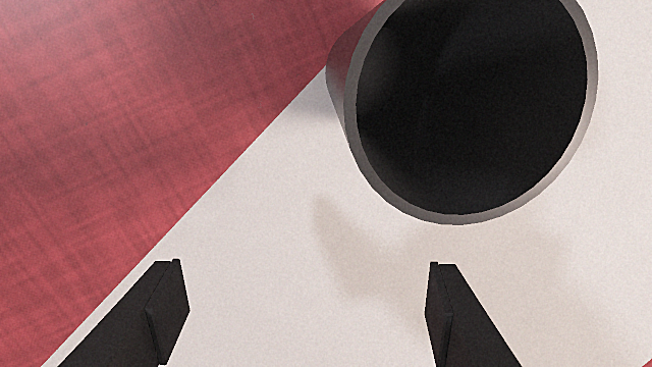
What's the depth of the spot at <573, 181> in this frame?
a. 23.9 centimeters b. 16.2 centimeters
a
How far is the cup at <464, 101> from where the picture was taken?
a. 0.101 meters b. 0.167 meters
b
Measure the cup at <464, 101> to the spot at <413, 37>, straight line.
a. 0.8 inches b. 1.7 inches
b
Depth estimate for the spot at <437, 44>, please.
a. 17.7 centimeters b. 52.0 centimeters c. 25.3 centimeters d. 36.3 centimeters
a
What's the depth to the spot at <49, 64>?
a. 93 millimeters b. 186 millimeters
b
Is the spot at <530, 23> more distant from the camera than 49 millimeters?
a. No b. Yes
b
